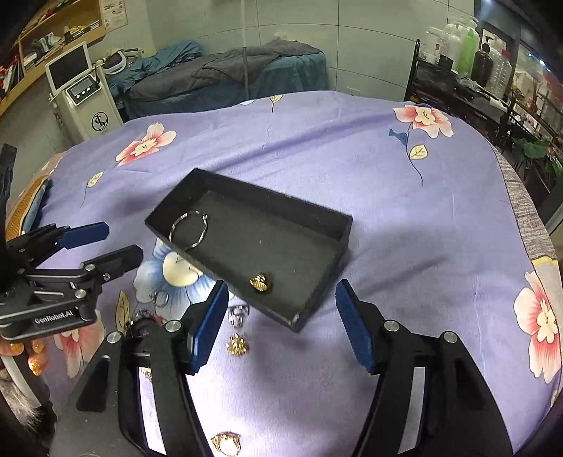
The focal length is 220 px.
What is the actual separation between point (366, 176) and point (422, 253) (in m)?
0.120

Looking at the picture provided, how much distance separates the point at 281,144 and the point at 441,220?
228 millimetres

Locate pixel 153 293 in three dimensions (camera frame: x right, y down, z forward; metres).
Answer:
(-0.139, 0.072, 0.199)

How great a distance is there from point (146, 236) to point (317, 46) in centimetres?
137.9

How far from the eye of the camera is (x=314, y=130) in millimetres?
291

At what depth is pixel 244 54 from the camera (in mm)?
611

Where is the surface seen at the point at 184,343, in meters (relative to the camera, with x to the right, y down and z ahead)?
(-0.036, 0.044, 0.067)

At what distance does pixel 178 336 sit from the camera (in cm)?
6.8

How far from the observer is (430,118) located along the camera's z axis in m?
0.313

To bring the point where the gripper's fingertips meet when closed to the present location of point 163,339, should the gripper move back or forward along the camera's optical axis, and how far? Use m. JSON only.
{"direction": "back", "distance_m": 0.065}

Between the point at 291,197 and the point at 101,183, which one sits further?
the point at 101,183

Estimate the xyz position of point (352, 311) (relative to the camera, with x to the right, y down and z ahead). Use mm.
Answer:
(32, 37, 87)

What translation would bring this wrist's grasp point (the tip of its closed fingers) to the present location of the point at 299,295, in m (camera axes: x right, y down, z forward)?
(0.014, 0.021, 0.048)

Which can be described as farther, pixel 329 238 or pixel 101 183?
pixel 101 183

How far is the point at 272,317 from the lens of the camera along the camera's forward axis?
147 mm

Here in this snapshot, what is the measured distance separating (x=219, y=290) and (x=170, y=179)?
0.233m

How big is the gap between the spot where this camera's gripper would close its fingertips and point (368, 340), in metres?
0.069

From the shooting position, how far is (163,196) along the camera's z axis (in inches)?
10.92

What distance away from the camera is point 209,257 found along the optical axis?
0.215 metres

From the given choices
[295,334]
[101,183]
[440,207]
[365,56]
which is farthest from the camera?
[365,56]

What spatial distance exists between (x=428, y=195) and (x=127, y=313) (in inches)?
14.85

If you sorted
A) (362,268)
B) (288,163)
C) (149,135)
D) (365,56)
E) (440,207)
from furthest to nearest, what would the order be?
1. (365,56)
2. (149,135)
3. (288,163)
4. (440,207)
5. (362,268)

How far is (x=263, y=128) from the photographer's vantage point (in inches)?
13.05

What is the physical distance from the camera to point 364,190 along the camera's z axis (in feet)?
0.773

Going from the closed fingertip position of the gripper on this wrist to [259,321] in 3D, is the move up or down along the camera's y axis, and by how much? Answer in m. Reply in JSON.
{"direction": "down", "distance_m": 0.043}

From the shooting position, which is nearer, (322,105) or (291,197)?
(291,197)

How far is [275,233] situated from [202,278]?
87 millimetres
